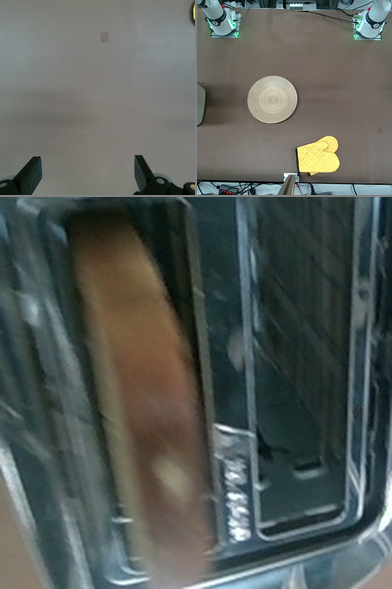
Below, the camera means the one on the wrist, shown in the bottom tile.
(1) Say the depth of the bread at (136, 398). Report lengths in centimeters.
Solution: The depth is 20.7 cm.
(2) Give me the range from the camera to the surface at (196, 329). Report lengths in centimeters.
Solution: It's roughly 23.6 cm from the lens.
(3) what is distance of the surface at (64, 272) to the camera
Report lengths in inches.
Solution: It's about 8.3 in away.
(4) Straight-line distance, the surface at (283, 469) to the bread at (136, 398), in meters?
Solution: Roughly 0.125 m in a straight line.
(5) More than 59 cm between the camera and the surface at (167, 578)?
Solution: no
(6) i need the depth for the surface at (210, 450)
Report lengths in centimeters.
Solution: Estimated at 25.7 cm.
